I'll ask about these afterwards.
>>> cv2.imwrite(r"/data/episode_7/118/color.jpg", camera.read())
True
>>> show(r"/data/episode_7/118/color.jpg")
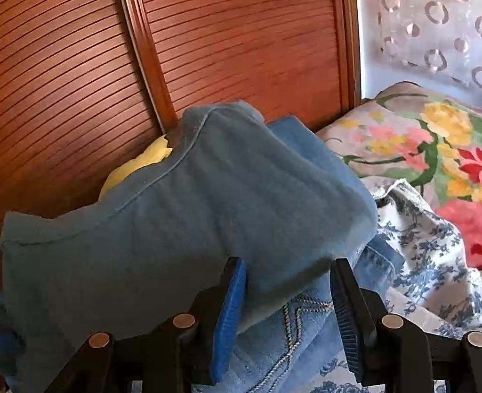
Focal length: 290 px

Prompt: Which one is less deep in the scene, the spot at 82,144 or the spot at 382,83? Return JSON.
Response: {"answer": "spot at 82,144"}

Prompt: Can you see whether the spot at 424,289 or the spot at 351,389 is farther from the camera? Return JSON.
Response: {"answer": "spot at 424,289"}

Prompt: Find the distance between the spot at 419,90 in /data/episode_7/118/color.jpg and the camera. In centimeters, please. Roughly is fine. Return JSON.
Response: {"answer_cm": 97}

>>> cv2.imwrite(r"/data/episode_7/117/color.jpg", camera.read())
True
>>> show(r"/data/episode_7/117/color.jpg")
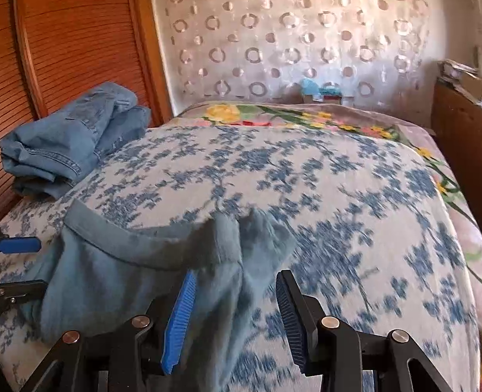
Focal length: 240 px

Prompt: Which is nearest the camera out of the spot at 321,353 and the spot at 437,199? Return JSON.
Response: {"answer": "spot at 321,353"}

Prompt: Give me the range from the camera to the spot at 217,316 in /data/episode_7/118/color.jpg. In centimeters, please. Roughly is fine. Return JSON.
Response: {"answer_cm": 8}

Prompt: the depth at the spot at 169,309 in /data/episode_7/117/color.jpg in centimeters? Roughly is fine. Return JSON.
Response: {"answer_cm": 8}

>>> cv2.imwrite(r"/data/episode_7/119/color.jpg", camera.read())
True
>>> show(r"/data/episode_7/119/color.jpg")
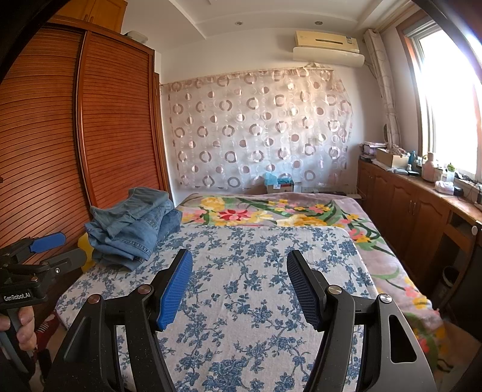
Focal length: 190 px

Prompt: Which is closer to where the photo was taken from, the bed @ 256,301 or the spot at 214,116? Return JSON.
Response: {"answer": "bed @ 256,301"}

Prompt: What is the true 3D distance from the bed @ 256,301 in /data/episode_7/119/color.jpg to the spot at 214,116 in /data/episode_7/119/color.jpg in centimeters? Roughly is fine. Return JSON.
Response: {"answer_cm": 228}

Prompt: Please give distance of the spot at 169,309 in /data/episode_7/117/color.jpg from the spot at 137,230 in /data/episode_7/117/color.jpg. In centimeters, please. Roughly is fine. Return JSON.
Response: {"answer_cm": 19}

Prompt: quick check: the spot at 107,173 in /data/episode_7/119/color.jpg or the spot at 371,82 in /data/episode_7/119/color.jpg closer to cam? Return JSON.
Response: {"answer": "spot at 107,173 in /data/episode_7/119/color.jpg"}

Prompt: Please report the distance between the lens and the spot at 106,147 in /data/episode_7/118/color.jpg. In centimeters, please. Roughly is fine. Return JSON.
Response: {"answer_cm": 67}

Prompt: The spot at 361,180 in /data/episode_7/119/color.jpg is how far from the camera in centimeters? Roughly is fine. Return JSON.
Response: {"answer_cm": 193}

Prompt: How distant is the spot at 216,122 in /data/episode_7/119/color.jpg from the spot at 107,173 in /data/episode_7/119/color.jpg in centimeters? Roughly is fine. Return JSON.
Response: {"answer_cm": 161}

